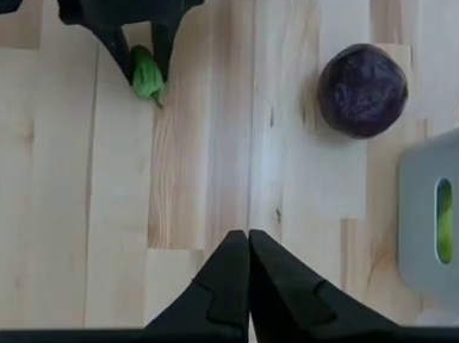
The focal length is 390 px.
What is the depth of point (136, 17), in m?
0.18
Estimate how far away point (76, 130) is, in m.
0.29
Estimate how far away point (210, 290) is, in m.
0.07
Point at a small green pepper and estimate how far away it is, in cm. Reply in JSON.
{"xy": [148, 83], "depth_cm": 28.1}
